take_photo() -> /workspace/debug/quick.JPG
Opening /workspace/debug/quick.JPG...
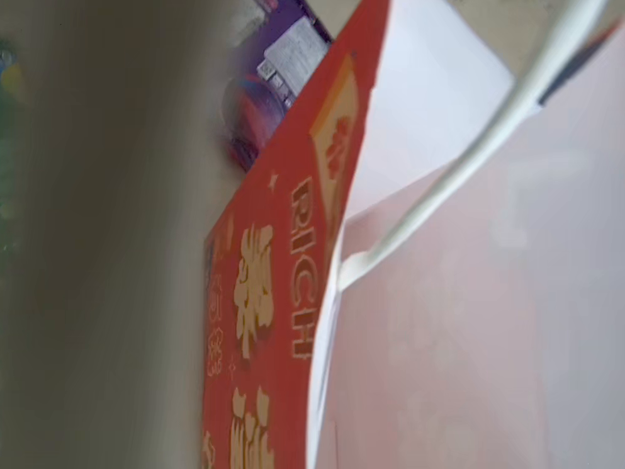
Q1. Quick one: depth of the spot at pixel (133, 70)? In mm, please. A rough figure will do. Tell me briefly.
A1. About 354 millimeters.

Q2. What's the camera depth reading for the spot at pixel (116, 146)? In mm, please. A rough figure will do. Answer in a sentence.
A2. I'd estimate 338 millimeters.

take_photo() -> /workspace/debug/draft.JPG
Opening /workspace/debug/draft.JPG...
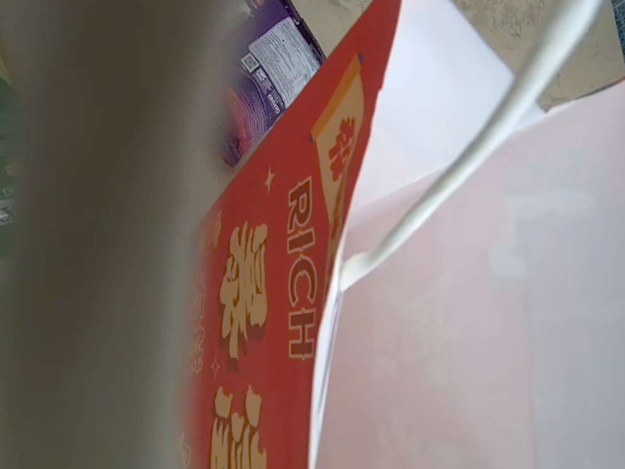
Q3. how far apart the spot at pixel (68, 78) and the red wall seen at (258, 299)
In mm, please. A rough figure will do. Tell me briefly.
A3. Somewhere around 292 millimeters.

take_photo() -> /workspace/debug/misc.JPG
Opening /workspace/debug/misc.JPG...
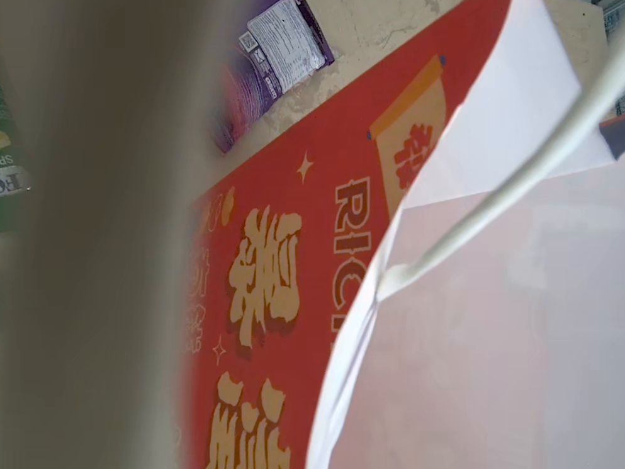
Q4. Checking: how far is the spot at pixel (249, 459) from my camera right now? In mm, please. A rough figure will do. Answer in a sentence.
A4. The spot at pixel (249, 459) sits about 112 millimeters away.

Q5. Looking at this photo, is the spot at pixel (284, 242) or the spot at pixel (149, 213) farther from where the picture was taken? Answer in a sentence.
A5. The spot at pixel (149, 213) is farther.

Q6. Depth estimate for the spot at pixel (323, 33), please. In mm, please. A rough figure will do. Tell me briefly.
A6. Maybe 381 millimeters.

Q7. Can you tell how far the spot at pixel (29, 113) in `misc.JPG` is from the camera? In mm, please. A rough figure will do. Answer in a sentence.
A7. It's 287 millimeters away.

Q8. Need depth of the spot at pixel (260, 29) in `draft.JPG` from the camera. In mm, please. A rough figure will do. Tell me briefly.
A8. Approximately 376 millimeters.

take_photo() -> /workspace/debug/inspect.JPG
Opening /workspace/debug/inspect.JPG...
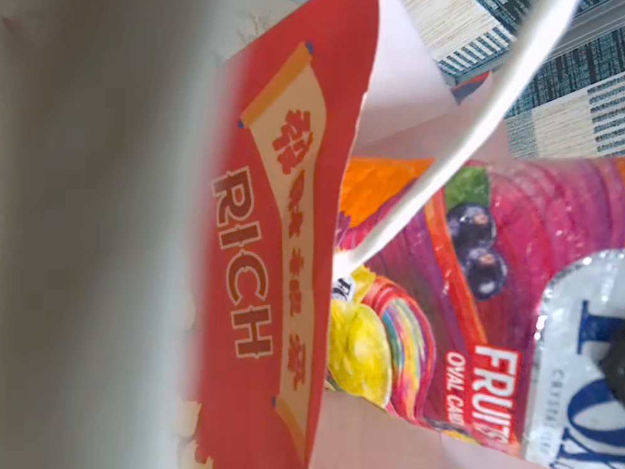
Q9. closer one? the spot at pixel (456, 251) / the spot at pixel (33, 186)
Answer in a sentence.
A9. I'd say the spot at pixel (456, 251).

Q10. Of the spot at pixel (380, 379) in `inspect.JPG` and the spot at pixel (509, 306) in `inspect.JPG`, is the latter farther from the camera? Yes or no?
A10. no

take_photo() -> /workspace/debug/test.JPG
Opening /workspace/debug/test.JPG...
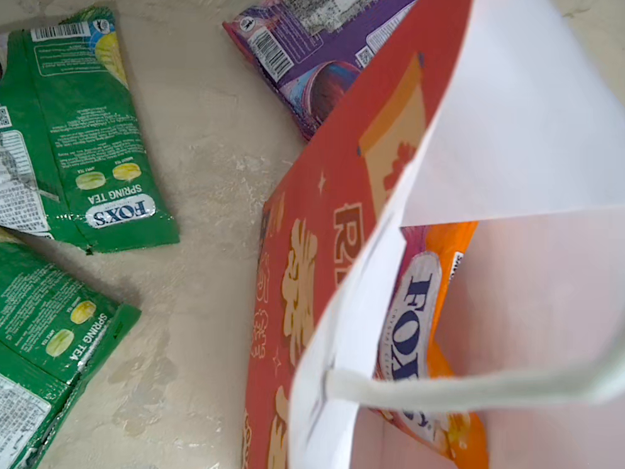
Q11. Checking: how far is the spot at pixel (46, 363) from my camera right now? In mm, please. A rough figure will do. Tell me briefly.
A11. Maybe 265 millimeters.

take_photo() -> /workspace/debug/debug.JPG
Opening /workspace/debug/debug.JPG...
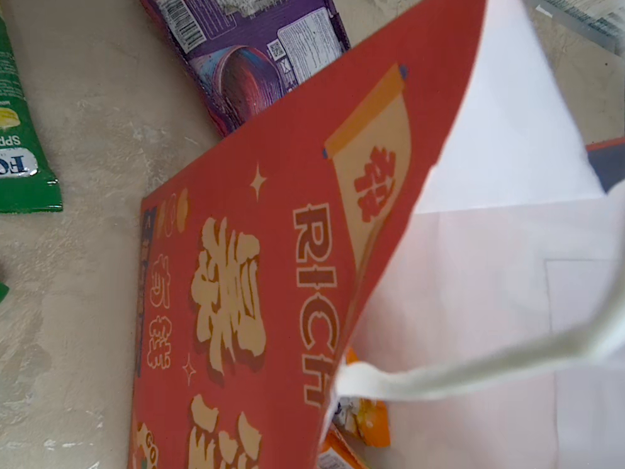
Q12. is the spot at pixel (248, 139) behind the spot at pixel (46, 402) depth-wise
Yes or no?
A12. no

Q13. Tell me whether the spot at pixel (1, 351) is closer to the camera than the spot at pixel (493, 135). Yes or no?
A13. no

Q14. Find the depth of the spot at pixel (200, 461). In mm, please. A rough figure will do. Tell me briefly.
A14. Close to 147 millimeters.

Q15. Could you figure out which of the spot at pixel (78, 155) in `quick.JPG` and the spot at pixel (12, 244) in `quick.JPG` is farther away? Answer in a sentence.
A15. The spot at pixel (78, 155) in `quick.JPG` is farther.

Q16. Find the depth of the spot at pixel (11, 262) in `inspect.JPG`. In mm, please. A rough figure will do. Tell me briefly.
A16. 276 millimeters from the camera.

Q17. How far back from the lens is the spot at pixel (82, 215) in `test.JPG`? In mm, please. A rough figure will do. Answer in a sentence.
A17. The camera is 279 millimeters from the spot at pixel (82, 215) in `test.JPG`.

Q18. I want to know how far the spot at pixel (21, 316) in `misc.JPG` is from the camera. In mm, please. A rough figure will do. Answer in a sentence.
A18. It's roughly 264 millimeters from the lens.

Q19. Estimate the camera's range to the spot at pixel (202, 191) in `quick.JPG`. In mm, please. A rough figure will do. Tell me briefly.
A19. Estimated at 354 millimeters.

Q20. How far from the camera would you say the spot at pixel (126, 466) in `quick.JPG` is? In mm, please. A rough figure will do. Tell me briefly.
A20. Maybe 297 millimeters.

